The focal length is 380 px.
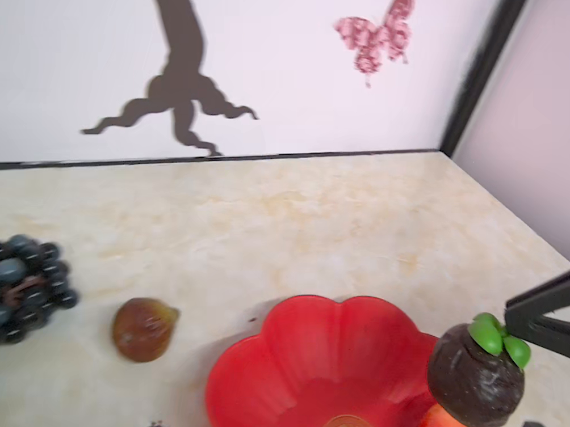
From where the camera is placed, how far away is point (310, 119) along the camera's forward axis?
2.351ft

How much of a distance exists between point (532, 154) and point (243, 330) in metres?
0.67

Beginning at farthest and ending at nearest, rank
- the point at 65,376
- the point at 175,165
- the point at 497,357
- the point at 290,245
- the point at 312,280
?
the point at 175,165 > the point at 290,245 > the point at 312,280 > the point at 65,376 > the point at 497,357

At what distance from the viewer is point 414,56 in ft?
2.43

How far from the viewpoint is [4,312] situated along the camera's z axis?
1.090 feet

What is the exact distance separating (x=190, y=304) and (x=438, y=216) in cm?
43.3

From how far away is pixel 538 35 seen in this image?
67.2cm

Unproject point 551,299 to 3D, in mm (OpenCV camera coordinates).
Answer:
(154, 47, 198)

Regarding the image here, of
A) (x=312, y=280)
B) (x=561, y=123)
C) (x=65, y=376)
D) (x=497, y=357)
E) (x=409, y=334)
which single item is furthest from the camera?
(x=561, y=123)

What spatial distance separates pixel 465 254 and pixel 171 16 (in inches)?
20.70

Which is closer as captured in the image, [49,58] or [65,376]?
[65,376]

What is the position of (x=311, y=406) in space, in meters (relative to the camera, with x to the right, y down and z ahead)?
(0.027, 0.167, 0.342)

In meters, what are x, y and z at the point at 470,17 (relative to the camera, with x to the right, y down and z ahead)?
(0.372, -0.363, 0.727)

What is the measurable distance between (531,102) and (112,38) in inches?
28.35

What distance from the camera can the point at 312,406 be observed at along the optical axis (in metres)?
0.34

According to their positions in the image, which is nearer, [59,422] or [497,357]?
[497,357]

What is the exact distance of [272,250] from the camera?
49.4 centimetres

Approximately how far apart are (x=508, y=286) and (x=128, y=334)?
50.0 cm

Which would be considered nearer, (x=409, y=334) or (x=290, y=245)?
(x=409, y=334)

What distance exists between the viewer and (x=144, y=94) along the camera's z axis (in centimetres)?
58.0

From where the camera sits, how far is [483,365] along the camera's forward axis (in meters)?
0.21

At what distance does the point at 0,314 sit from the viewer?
33.0 centimetres

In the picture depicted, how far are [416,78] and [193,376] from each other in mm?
679
